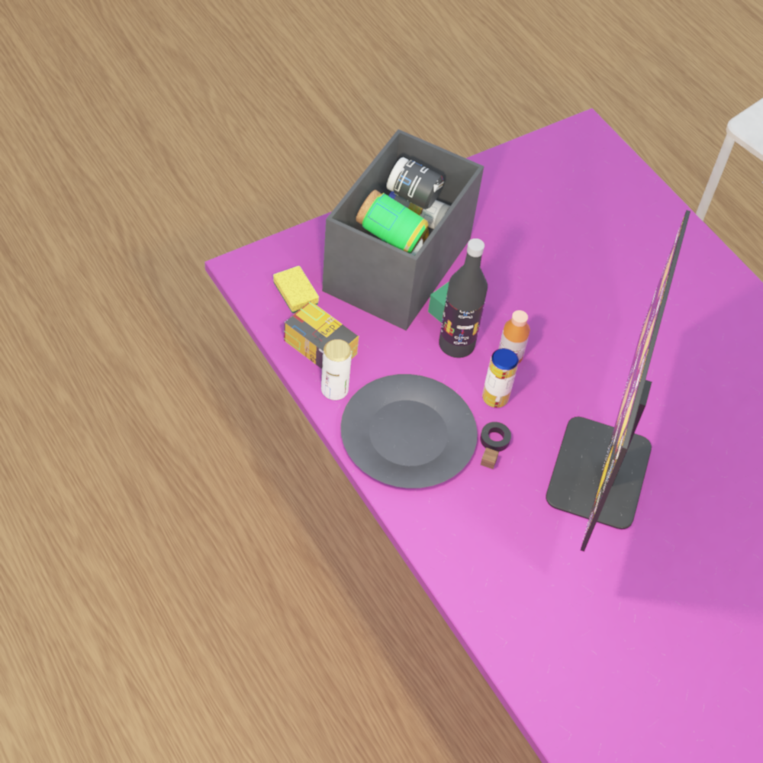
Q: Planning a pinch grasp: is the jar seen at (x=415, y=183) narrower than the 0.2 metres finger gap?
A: yes
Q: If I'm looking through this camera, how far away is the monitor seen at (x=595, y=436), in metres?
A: ~2.51 metres
